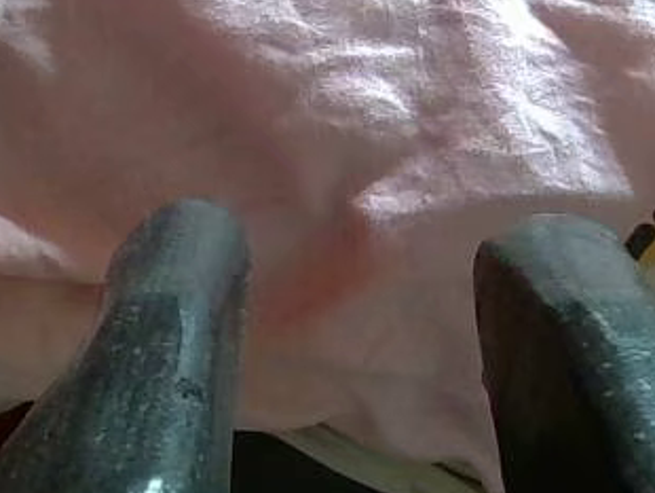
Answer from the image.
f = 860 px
Q1. Compared with the spot at [277, 115], is the spot at [30, 331] closer to the camera? Answer yes or no.
A1. No.

Q2. Which object, the spot at [446, 28] or the spot at [307, 411], has more distance to the camera?
A2. spot at [307, 411]

Q3. is the spot at [404, 98] closer than 90 mm to the camera
Answer yes or no.
A3. No.

Q4. Could you estimate how far the spot at [461, 108] is from the camera? Report lengths in mm. Digits only.
A4. 181

Q5. depth of the spot at [307, 229]
Report lengths in mm. Digits only.
A5. 192

